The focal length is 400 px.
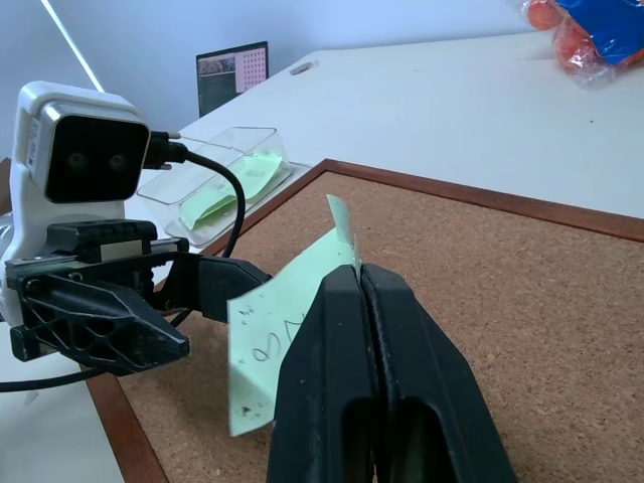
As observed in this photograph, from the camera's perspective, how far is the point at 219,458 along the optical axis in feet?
0.644

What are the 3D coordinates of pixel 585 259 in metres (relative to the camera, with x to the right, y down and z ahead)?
(0.147, 0.009, 0.215)

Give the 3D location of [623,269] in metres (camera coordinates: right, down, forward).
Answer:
(0.159, 0.014, 0.202)

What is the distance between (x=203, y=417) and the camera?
0.219 metres

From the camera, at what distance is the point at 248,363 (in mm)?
122

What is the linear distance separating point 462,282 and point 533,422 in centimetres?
8.6

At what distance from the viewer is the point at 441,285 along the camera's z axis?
23.5 centimetres

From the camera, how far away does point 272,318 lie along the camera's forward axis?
12.8 cm

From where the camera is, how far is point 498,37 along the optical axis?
55.8cm

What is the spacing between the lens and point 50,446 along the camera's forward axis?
25.9 cm

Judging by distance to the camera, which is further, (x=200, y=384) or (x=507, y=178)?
(x=507, y=178)

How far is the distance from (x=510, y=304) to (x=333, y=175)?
0.223 metres

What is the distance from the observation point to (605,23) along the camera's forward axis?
35.8 centimetres

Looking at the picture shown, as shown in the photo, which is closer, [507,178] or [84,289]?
[84,289]

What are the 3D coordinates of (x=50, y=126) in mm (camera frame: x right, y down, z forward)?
(-105, -46, 153)

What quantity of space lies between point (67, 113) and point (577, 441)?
0.781 feet

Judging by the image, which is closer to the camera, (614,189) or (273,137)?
(614,189)

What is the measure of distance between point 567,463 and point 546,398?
0.085 ft

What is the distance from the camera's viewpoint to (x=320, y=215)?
33.9 centimetres

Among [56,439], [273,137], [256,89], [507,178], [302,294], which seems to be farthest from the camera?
[256,89]

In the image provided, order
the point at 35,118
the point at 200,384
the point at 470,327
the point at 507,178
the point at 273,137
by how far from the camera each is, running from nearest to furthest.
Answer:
the point at 35,118 → the point at 470,327 → the point at 200,384 → the point at 507,178 → the point at 273,137

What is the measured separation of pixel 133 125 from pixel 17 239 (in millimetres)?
73
